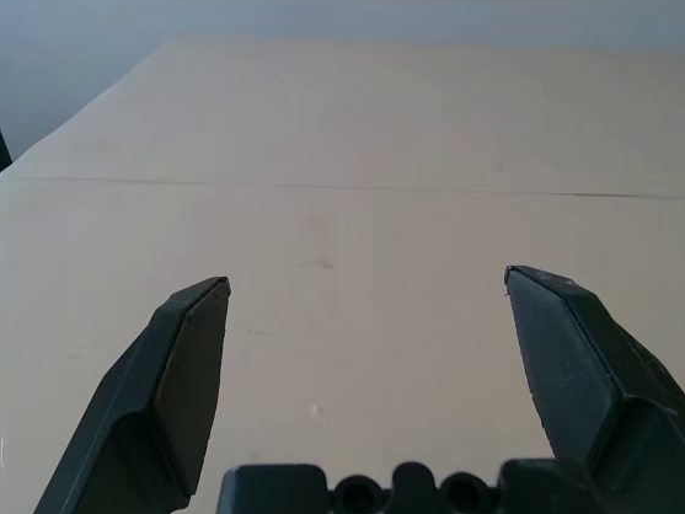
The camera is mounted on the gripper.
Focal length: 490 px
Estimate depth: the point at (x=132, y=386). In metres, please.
The camera is 0.079 metres from the point at (x=132, y=386).
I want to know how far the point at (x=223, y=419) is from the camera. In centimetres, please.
Roughly 19.4 centimetres.
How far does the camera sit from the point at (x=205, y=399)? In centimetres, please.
Maybe 10.2 centimetres.
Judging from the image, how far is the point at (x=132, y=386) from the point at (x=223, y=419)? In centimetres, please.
I get 12.4 centimetres.
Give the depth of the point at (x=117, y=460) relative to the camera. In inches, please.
It's roughly 2.9 inches from the lens.
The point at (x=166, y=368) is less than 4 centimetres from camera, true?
No
